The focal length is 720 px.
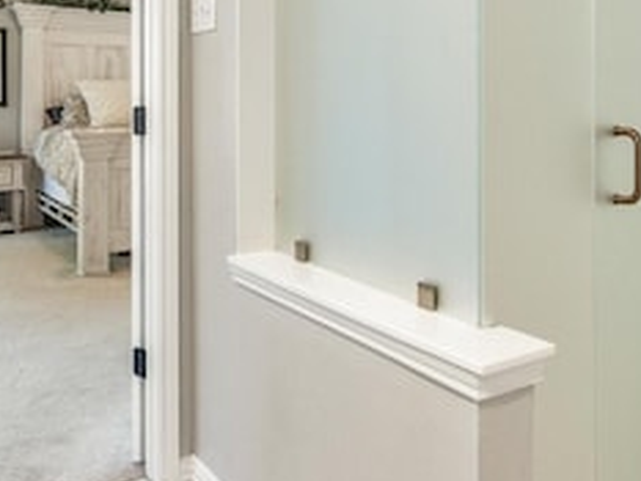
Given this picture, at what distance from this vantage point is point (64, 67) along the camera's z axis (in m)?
7.08

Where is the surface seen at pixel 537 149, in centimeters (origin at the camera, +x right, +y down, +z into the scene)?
(45, -18, 141)

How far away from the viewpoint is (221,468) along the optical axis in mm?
2300

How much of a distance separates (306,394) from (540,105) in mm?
873

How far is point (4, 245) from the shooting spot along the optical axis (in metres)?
6.36

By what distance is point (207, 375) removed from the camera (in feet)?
7.66

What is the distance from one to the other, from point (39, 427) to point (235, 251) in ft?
4.25

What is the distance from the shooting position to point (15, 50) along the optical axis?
6.97 metres

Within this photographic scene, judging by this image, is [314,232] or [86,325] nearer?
[314,232]

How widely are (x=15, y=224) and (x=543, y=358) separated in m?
6.36

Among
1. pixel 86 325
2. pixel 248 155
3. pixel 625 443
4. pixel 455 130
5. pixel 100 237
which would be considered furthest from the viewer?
pixel 100 237

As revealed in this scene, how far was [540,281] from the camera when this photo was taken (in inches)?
58.0

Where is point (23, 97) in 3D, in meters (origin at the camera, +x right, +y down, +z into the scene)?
(-2.57, -1.35, 7.00)

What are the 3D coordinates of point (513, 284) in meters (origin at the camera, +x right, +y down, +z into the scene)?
(0.39, 0.08, 1.43)

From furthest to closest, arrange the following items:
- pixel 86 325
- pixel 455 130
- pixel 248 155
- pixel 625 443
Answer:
pixel 86 325
pixel 248 155
pixel 625 443
pixel 455 130

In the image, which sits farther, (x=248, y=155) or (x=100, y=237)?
(x=100, y=237)

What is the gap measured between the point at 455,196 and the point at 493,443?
449 mm

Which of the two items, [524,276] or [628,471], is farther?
[628,471]

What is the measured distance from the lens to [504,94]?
1.34 m

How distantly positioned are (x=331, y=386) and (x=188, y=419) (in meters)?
0.87

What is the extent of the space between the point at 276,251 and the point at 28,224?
5.48 metres

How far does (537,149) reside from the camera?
1.41 metres

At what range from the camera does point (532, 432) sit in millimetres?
1392
